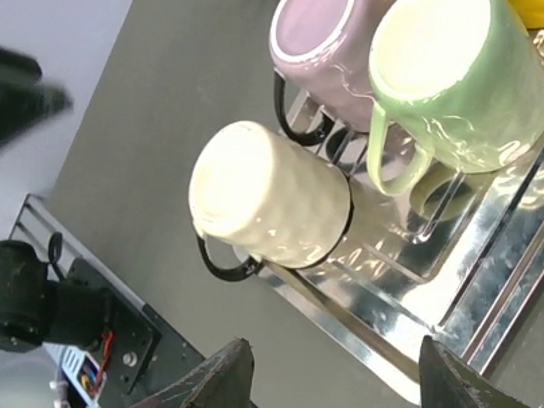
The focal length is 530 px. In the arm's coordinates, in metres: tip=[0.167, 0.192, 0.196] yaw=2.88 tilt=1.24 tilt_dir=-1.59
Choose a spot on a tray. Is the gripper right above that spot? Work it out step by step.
Tray: at (446, 261)
Spot straight below the gripper: (530, 394)
Error right in the picture ≈ -0.046 m
Error up in the picture ≈ 0.086 m
Picture right, in the arm's axes = (cos(yaw), sin(yaw)) = (cos(2.88), sin(2.88)) = (-0.966, 0.259)
Picture up, in the arm's axes = (-sin(yaw), cos(yaw)) = (-0.259, -0.966)
Move = error right × picture right + error up × picture up = -0.046 × (-0.966, 0.259) + 0.086 × (-0.259, -0.966) = (0.022, -0.095) m
New position = tip + move = (0.167, 0.192) + (0.022, -0.095) = (0.189, 0.097) m
Distance to move = √(0.022² + (-0.095)²) = 0.098 m
Lined up (within 0.02 m)? 0.098 ≥ 0.02, so no
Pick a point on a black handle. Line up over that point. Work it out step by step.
Black handle: at (251, 267)
Spot straight below the gripper: (530, 394)
Error right in the picture ≈ -0.210 m
Error up in the picture ≈ 0.109 m
Picture right, in the arm's axes = (cos(yaw), sin(yaw)) = (cos(2.88), sin(2.88)) = (-0.966, 0.259)
Picture up, in the arm's axes = (-sin(yaw), cos(yaw)) = (-0.259, -0.966)
Move = error right × picture right + error up × picture up = -0.210 × (-0.966, 0.259) + 0.109 × (-0.259, -0.966) = (0.175, -0.160) m
New position = tip + move = (0.167, 0.192) + (0.175, -0.160) = (0.342, 0.032) m
Distance to move = √(0.175² + (-0.160)²) = 0.237 m
Lined up to begin with (within 0.02 m)? 0.237 ≥ 0.02, so no
